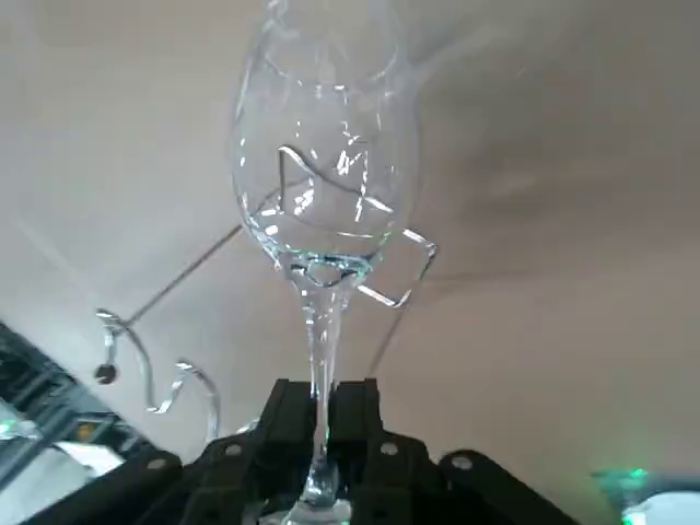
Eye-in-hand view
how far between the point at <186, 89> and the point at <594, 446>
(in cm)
65.9
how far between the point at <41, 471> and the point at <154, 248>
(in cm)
485.6
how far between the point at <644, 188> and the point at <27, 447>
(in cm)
530.6
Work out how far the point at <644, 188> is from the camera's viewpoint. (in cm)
32.4
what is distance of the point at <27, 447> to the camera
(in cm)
402.8
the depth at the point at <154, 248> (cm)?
69.8
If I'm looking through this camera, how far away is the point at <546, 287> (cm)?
42.1
